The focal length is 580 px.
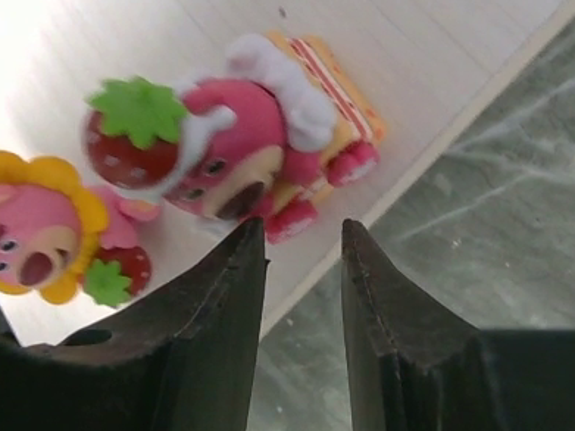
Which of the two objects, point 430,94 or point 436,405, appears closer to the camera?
point 436,405

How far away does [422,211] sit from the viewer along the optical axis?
0.223m

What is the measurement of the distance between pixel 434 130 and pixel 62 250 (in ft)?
0.404

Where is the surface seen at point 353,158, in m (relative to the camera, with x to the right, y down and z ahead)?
(0.017, -0.015, 0.148)

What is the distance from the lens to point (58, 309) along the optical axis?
25.9 cm

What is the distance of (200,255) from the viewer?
0.205 m

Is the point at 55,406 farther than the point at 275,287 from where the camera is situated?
No

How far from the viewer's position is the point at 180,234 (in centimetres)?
20.9

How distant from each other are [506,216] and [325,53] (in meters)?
0.094

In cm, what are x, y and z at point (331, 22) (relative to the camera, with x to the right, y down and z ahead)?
(1.3, -5.5, 16.0)

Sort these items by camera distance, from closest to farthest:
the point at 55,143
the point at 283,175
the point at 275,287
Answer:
the point at 283,175 → the point at 275,287 → the point at 55,143

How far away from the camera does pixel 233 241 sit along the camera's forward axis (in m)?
0.125

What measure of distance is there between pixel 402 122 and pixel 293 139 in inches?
1.29

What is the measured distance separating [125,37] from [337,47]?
0.091 metres

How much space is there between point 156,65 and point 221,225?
81mm

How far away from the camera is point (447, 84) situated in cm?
14.4

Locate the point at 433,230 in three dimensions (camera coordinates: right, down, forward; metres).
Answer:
(0.056, 0.005, 0.222)

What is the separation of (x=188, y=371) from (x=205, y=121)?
0.066 metres

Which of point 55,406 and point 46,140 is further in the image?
point 46,140

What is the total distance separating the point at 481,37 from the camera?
13.7cm

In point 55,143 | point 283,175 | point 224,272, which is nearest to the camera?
point 224,272

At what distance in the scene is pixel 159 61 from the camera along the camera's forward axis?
0.202 metres

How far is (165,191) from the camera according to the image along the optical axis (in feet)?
0.423
